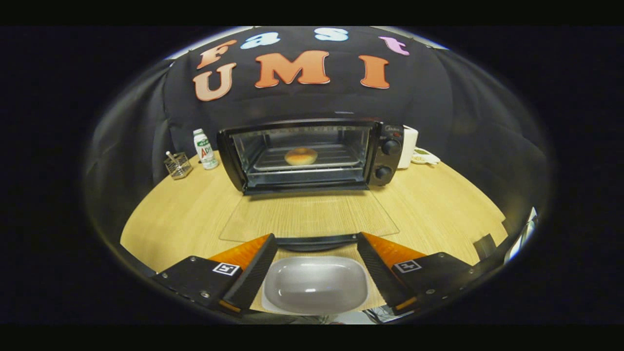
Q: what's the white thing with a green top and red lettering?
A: a small bottle
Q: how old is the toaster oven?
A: can't tell from the photo
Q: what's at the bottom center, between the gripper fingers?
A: a pale grey dish
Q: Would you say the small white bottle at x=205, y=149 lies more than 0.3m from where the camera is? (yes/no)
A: yes
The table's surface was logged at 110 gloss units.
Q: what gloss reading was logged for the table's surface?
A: 110 gloss units
